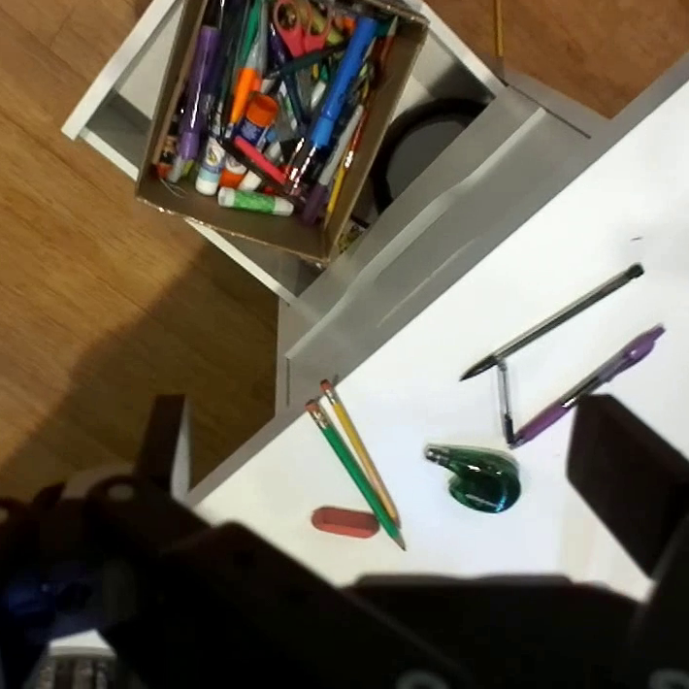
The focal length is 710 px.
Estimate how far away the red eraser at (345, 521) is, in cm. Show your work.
Real size ≈ 6.0 cm
Edges: (311, 516), (379, 527)
Apparent size = √((379 - 311)² + (527 - 516)²) = 69 px
Depth = focal length · real size / apparent size = 710 · 6.0 / 69 = 61.7 cm
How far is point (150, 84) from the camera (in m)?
0.83
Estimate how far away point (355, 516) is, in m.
0.62
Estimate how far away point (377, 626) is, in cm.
7.7
